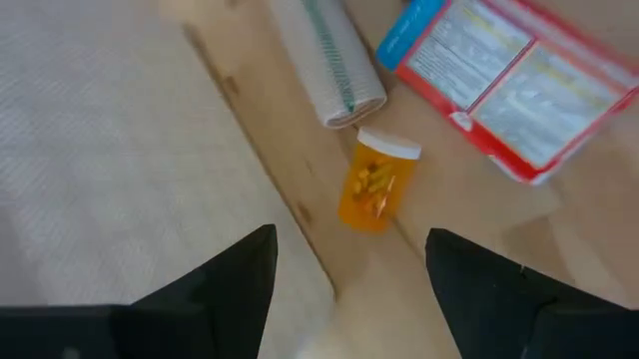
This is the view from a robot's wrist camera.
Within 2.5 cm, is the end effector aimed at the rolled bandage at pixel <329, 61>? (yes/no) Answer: No.
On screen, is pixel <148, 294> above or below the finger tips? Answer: Below.
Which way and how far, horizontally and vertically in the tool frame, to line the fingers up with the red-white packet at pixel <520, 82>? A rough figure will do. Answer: Right 11 cm and up 5 cm.
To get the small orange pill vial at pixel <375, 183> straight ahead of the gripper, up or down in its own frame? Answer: Down.
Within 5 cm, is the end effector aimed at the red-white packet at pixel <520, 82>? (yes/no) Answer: No.
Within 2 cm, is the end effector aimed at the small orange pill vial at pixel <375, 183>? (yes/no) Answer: No.
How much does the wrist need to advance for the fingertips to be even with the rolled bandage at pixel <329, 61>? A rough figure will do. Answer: Roughly 14 cm.
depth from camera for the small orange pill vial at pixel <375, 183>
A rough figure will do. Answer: Roughly 25 cm.
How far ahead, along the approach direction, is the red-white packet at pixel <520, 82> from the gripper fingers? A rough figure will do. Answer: Roughly 10 cm.
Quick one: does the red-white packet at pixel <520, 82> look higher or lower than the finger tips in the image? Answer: Higher.
